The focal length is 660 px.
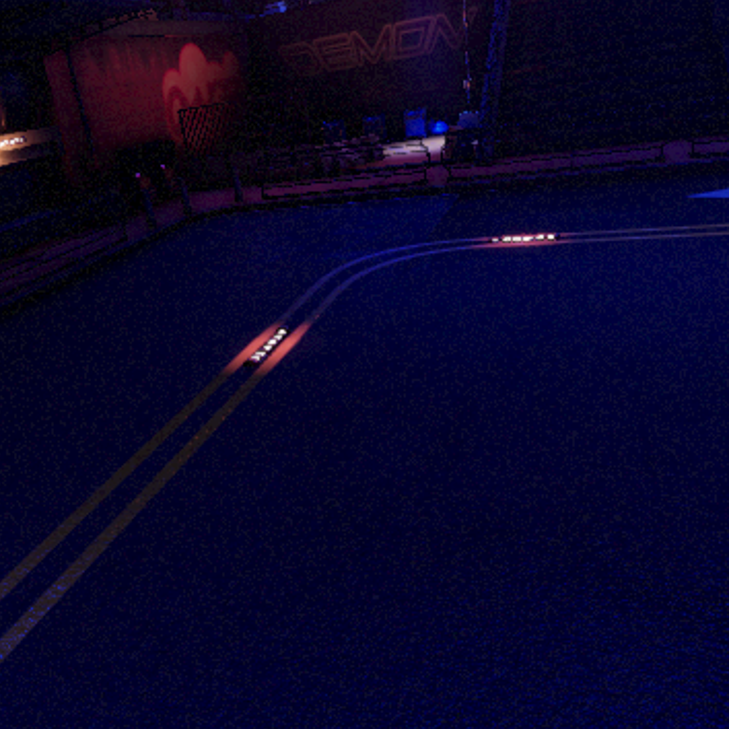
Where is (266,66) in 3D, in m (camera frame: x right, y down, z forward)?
(-4.62, -13.84, 29.35)

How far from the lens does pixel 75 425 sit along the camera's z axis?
7.42 metres

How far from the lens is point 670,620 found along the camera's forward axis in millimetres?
4387

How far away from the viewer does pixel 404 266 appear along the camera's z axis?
1174cm

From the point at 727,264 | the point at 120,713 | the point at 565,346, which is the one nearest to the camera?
the point at 120,713

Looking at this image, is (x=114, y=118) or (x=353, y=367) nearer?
(x=353, y=367)

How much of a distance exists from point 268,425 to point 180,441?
0.96 metres

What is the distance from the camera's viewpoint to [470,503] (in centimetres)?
554

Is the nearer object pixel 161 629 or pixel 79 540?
pixel 161 629

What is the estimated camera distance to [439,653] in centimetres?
423

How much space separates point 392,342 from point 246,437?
2664 millimetres

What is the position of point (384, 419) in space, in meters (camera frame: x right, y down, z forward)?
(0.14, 0.53, 6.90)

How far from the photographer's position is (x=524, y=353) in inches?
315

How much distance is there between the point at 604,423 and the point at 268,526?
3205 millimetres

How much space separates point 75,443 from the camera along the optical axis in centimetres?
702

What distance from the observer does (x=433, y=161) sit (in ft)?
67.6

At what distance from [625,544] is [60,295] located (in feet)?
38.1

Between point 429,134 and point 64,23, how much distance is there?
52.0ft

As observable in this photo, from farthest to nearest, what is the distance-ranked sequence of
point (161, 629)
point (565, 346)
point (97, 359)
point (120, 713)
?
point (97, 359) > point (565, 346) > point (161, 629) > point (120, 713)

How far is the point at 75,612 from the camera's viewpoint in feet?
15.4

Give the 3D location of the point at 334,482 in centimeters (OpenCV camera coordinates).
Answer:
(-31, 103, 594)

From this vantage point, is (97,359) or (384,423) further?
(97,359)

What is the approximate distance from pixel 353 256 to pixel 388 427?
666cm
